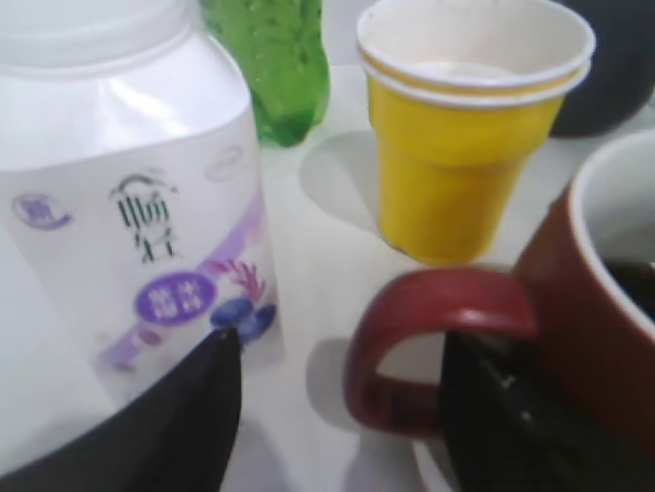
range to the white yoghurt bottle @ (112, 205): 102 millimetres
the yellow cup @ (460, 153) depth value: 148 millimetres
the surface at (454, 343) depth from viewpoint: 108 millimetres
the surface at (191, 70) depth estimate: 104 millimetres
estimated depth of the surface at (394, 353): 164 millimetres
